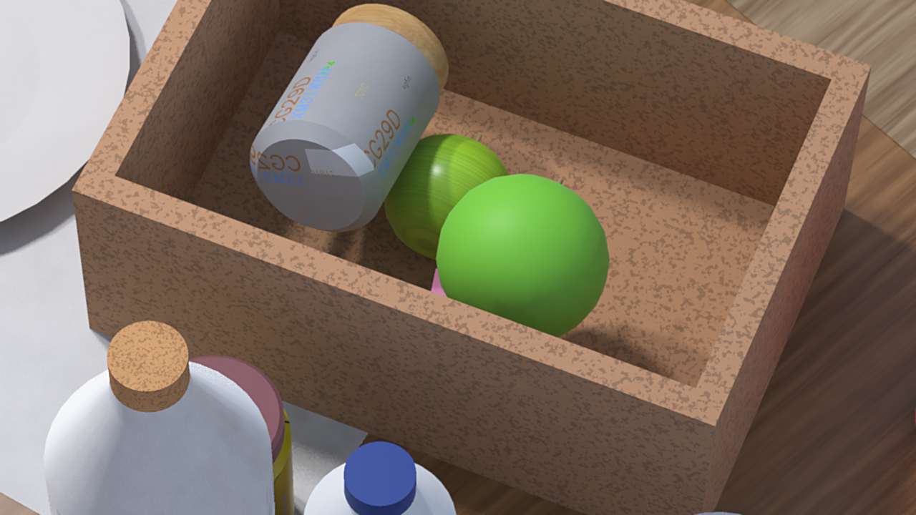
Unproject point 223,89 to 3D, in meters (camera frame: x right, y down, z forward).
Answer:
(-0.110, -0.079, 1.808)

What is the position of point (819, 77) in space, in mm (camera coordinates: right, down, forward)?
(162, -80, 1721)

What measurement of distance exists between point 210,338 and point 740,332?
0.251 m

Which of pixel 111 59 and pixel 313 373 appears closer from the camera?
pixel 313 373

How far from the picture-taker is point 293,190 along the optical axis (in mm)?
1731

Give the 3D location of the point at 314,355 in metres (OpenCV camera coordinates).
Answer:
(-0.064, 0.044, 1.717)

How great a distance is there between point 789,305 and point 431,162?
0.176 metres

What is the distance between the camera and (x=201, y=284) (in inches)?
67.11

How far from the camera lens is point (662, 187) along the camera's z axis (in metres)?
1.826

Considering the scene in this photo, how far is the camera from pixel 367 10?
1772 mm

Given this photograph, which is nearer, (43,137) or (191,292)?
(191,292)

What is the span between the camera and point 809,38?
2.843 metres

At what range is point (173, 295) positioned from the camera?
172.4 cm

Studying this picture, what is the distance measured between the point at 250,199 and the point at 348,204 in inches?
4.19

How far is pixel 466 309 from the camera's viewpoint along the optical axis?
165.3 cm

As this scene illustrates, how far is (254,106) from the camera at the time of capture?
6.056ft

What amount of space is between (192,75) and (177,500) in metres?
0.346

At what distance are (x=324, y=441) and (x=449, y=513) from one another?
5.93 inches

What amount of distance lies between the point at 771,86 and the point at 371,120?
0.599ft

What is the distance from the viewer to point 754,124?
1772mm
